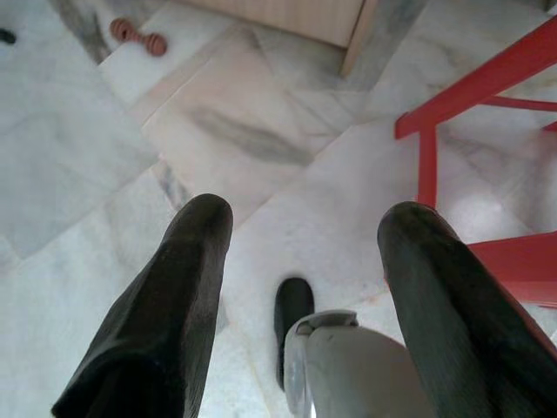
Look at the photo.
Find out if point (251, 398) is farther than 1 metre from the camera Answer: nope
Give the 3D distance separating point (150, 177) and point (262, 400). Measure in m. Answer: 0.468
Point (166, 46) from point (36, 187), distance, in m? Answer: 0.381
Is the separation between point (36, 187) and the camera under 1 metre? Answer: yep
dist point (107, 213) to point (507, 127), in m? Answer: 0.812
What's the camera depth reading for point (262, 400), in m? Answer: 0.640
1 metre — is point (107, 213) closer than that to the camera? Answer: yep
